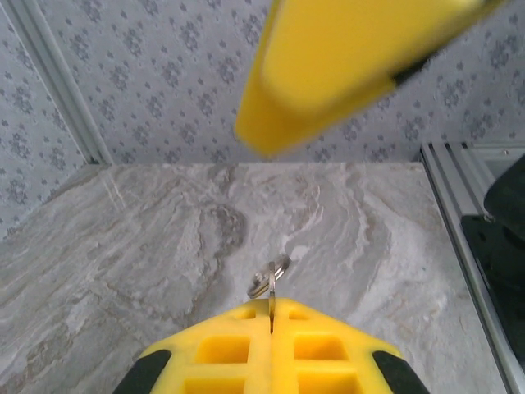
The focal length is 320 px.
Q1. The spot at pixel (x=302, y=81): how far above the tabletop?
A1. Roughly 316 millimeters

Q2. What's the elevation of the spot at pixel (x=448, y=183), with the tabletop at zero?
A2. Roughly 0 millimeters

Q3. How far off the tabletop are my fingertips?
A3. Roughly 253 millimeters

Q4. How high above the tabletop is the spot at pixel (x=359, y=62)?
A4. Roughly 319 millimeters

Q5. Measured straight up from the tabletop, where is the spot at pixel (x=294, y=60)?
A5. Roughly 320 millimeters

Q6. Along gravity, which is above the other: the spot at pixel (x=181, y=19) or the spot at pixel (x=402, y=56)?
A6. The spot at pixel (x=402, y=56)

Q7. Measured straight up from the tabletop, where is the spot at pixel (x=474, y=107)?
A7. Roughly 70 millimeters

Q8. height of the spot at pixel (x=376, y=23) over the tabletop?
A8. Roughly 325 millimeters

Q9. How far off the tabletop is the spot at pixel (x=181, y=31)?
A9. Roughly 234 millimeters

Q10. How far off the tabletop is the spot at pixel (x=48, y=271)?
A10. Roughly 0 millimeters

